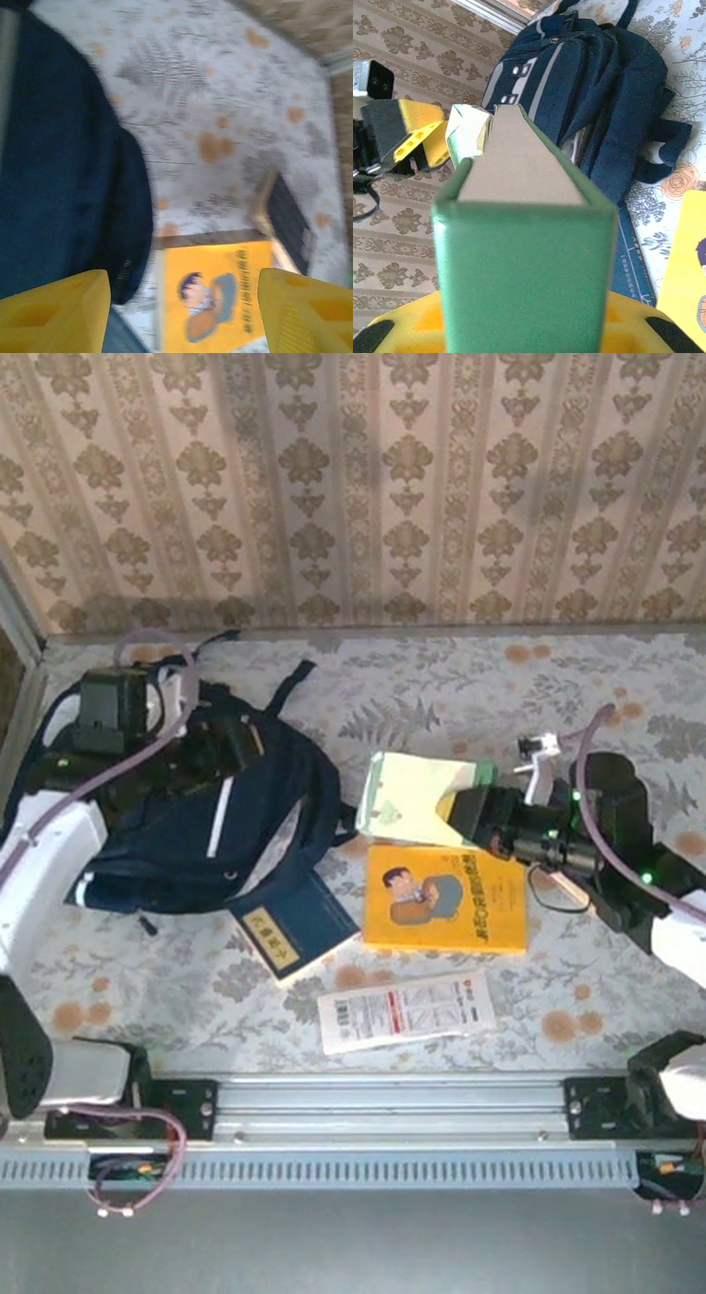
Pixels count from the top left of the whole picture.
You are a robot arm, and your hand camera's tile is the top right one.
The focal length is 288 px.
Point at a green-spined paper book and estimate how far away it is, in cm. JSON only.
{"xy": [520, 257], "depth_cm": 3.9}
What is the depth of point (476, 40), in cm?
77.8
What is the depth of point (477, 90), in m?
0.788
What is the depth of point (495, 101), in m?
0.587
